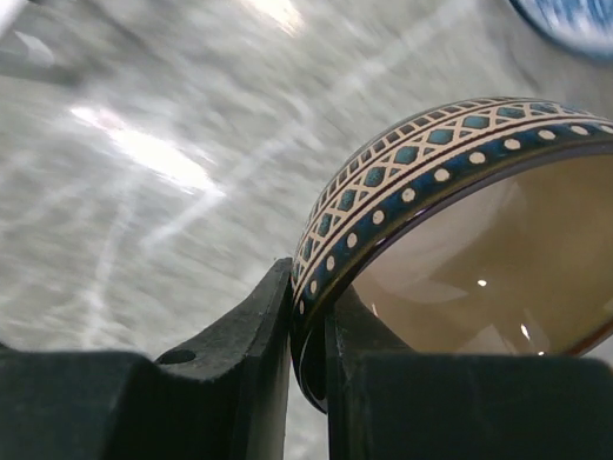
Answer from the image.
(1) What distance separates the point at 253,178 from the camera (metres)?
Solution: Maybe 0.259 metres.
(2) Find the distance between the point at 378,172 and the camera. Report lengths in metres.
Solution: 0.098 metres.
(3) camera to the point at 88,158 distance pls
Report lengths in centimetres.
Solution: Its depth is about 26.2 centimetres.
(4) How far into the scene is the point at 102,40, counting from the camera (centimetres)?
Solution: The point at 102,40 sits about 24.5 centimetres away.
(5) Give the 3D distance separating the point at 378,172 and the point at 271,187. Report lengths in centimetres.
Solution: I'd say 16.6 centimetres.
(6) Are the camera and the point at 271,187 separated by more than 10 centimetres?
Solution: Yes.
